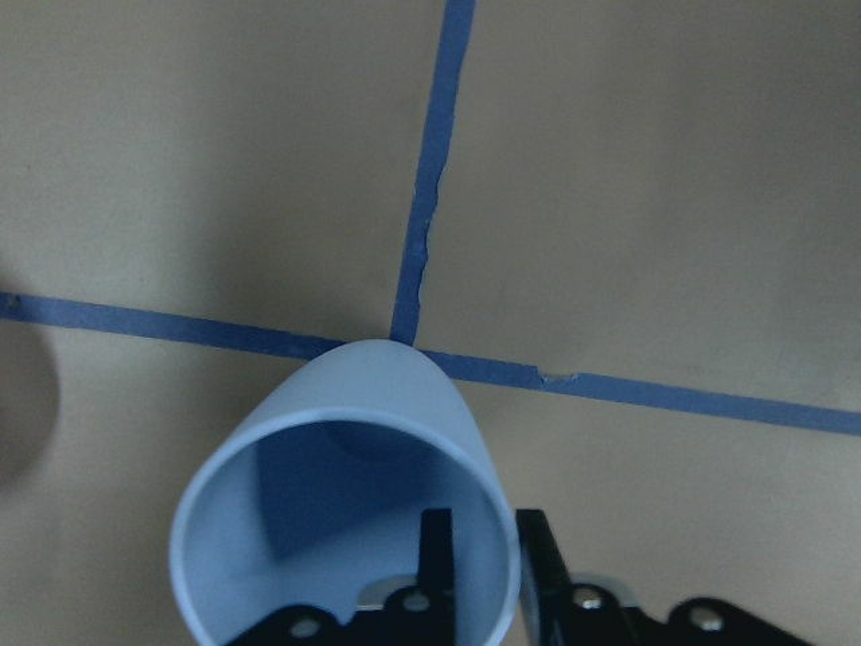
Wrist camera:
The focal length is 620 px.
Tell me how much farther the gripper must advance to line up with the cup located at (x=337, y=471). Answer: Estimated 72 millimeters.
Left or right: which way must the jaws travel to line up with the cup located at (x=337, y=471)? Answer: Easy: left.
